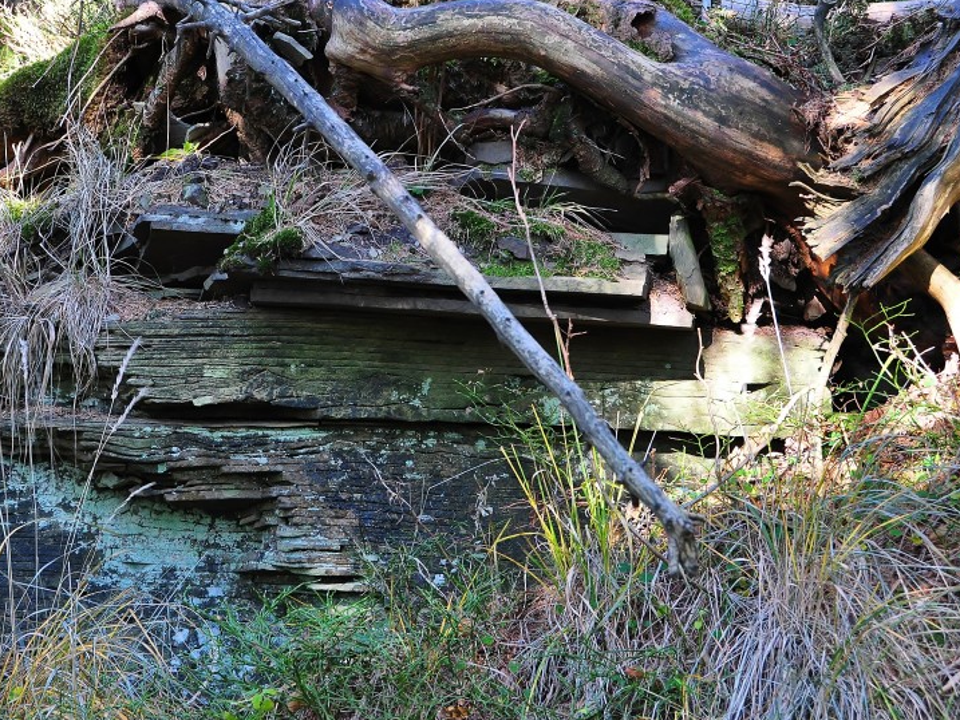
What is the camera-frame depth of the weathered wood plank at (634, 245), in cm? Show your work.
Opposite edges: (610, 237), (669, 239)
Actual span parallel to the image plane ≈ 25.0 cm
Span in the image = sqrt((669 - 610)^2 + (239 - 237)^2) = 59 px
Focal length ≈ 1000 px
Depth = focal length * actual span / span in the image = 1000 * 25.0 / 59 = 423.7 cm
